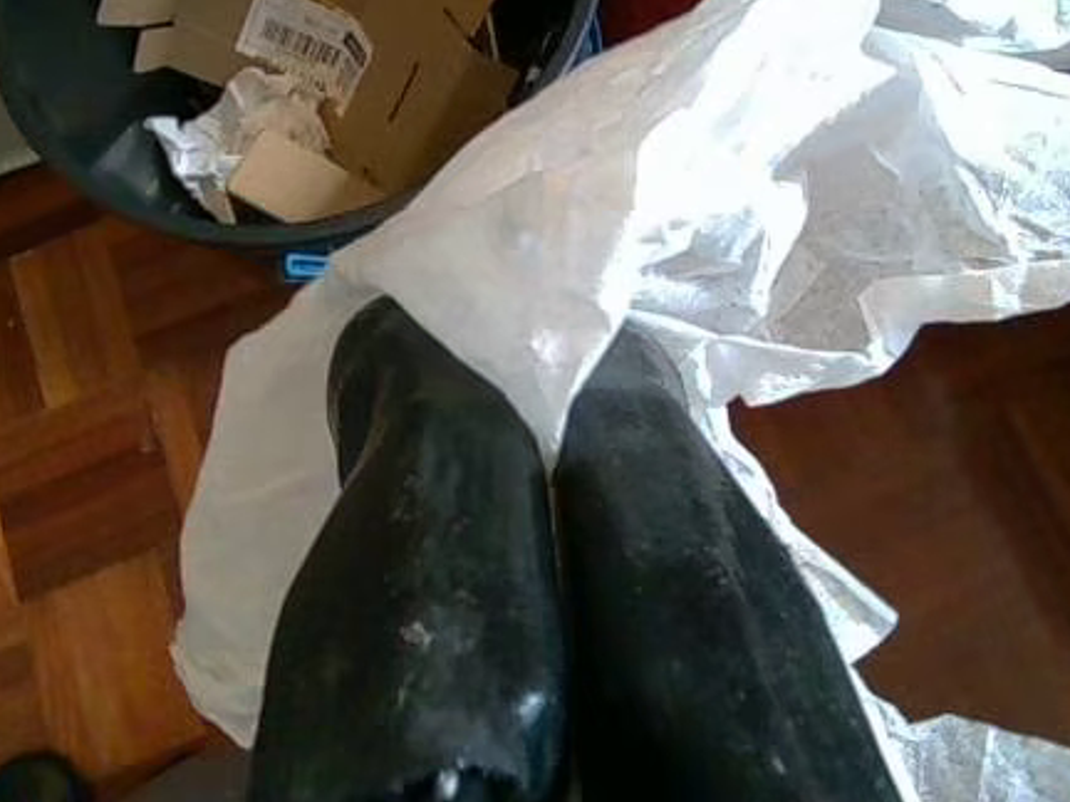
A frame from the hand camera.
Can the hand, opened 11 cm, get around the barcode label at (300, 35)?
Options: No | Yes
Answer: Yes
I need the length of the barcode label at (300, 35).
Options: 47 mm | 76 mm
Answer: 76 mm
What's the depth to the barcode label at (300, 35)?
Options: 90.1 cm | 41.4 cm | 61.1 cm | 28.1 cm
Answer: 61.1 cm
